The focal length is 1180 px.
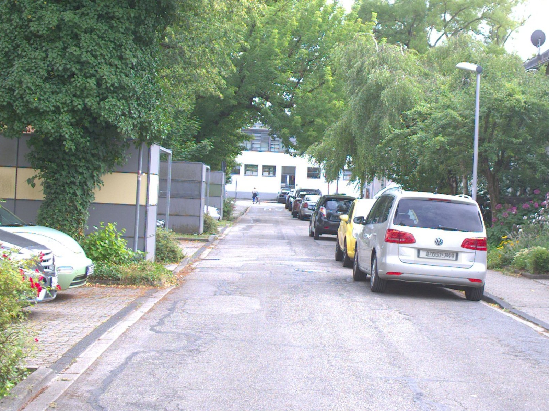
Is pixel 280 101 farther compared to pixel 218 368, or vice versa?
pixel 280 101

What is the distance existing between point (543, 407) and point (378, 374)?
1.56 meters

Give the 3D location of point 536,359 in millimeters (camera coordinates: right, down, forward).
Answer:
(2613, 1525, 11701)

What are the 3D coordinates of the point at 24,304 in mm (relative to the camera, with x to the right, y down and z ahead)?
(-1742, 687, 8200)

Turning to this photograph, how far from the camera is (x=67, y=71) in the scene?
17660mm

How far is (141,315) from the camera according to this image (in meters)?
14.3

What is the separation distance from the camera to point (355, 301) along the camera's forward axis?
1690 centimetres

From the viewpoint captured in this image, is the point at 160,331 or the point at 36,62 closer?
the point at 160,331

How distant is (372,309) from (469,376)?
571cm

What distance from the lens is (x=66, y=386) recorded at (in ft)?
29.4

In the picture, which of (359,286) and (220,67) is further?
(220,67)

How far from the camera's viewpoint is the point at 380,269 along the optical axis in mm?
18554

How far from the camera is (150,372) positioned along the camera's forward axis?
9819mm

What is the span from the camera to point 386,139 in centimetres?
3508

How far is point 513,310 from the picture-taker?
17.2m

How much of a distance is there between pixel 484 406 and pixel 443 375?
137 centimetres

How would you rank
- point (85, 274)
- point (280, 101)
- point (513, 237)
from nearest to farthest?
point (85, 274)
point (513, 237)
point (280, 101)

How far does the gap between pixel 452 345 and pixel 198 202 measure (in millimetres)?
24763

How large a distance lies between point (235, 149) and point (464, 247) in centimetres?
4520

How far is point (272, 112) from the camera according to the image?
55.5m

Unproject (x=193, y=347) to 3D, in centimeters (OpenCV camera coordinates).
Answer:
(-79, 138, 1154)

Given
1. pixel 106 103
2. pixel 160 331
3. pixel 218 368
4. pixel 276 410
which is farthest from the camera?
pixel 106 103

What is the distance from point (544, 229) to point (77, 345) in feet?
47.2
